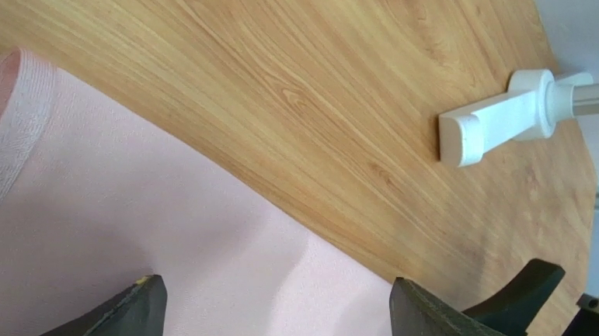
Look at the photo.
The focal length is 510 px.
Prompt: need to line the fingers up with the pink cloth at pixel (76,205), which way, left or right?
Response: Left

